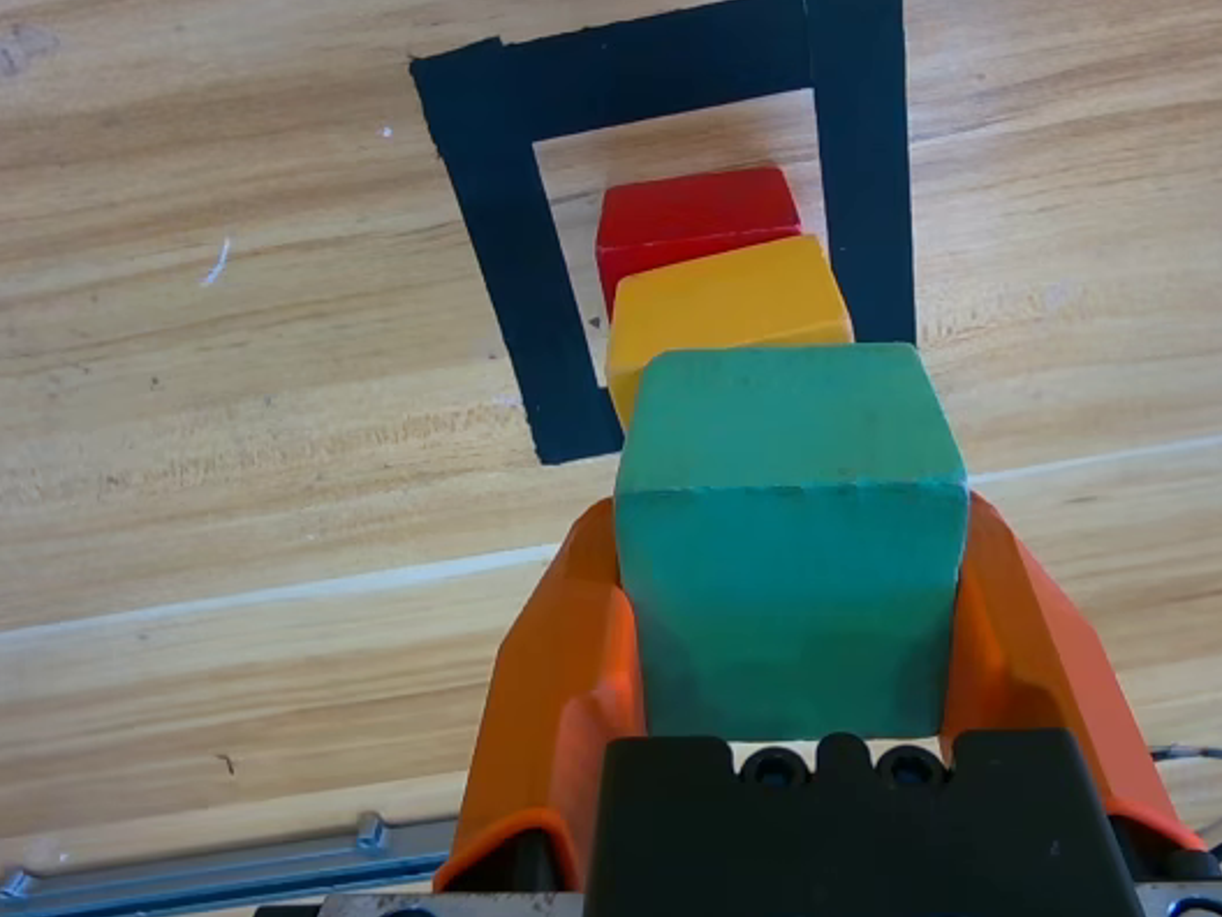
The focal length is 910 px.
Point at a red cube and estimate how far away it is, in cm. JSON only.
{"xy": [663, 223], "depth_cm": 18.0}
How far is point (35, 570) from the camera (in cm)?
25.7
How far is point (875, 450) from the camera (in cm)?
10.7
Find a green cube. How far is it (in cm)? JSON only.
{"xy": [790, 492], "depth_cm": 10.3}
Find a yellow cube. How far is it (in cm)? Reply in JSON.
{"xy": [764, 292], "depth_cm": 15.5}
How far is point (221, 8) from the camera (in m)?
0.180
